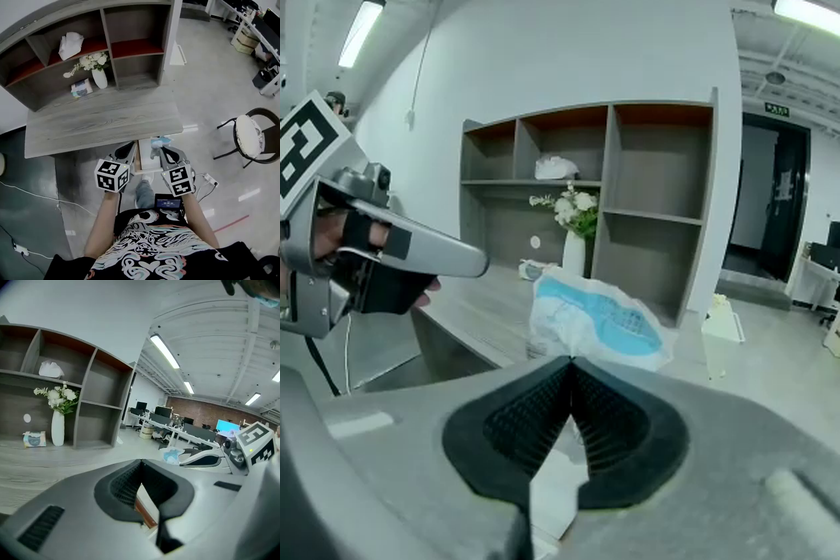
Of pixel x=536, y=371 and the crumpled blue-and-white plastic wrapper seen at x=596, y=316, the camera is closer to pixel x=536, y=371.
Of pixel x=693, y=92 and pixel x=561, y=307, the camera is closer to pixel x=561, y=307.
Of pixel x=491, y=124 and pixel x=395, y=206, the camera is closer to pixel x=491, y=124.
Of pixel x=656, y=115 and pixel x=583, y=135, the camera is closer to pixel x=656, y=115.
